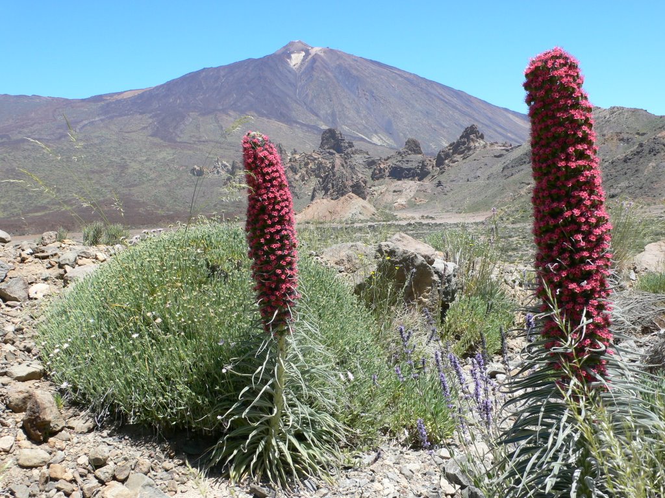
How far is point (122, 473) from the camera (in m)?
3.043
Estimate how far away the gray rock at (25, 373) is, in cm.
382.6
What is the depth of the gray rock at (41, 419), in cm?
325.8
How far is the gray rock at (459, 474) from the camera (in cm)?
293.8
